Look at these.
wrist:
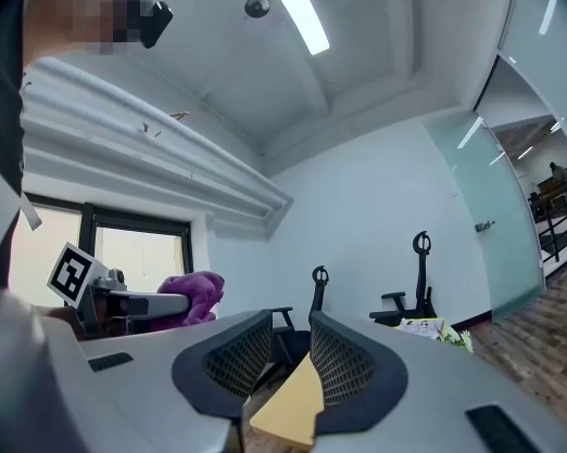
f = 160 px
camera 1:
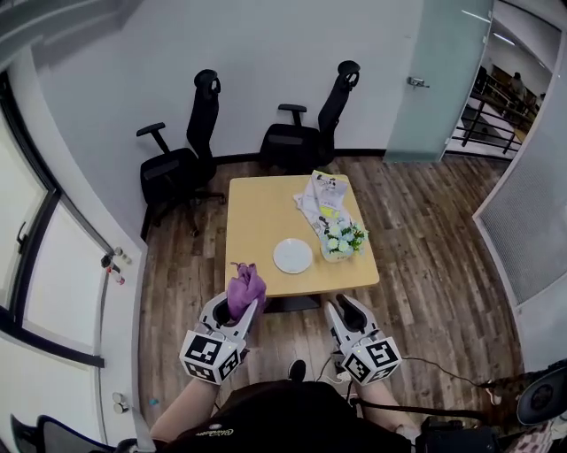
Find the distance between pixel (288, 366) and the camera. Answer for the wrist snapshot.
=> Estimated at 1.47 m.
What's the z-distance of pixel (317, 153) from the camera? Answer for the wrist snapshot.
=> It's 2.15 m away.
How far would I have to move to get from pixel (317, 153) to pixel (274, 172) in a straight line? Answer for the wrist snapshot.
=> Estimated: 0.73 m.
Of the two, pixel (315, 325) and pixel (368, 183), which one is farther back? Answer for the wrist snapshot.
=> Pixel (368, 183) is farther.
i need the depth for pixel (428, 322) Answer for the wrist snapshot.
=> 0.46 m.
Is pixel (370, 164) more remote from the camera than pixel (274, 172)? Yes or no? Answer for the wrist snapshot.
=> No
